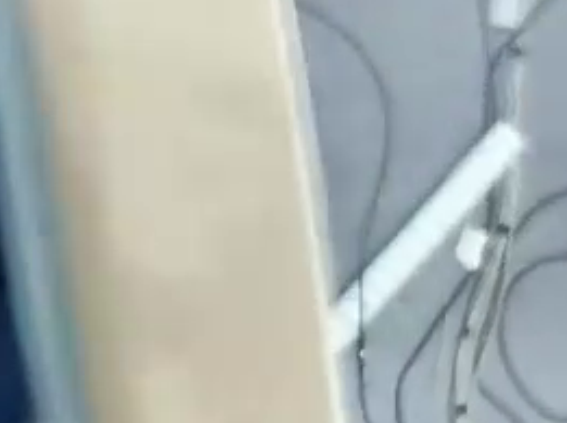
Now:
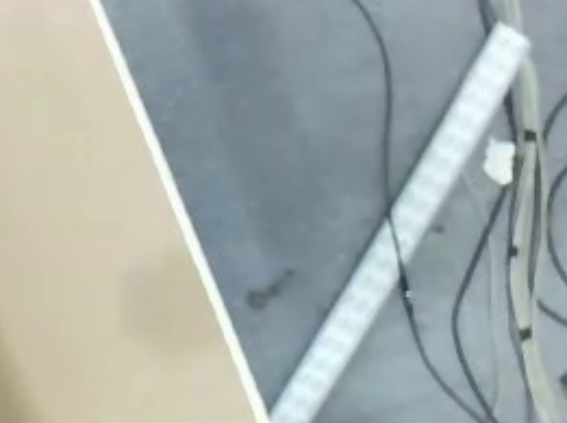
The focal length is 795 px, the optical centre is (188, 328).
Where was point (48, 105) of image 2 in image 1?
[225, 140]
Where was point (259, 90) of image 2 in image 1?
hidden
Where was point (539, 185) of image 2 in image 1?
[502, 276]
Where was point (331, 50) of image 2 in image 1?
[340, 111]
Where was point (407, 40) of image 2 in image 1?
[412, 117]
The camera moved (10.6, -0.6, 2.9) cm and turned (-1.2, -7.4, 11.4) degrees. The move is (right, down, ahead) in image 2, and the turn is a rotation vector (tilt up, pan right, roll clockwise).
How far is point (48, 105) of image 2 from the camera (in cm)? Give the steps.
In image 1: (225, 140)
Lens distortion: too large to triangulate
Estimated depth ≈ 32.9 cm
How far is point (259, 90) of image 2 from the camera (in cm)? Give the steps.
In image 1: hidden, so can't triangulate
Estimated depth ≈ 118.4 cm
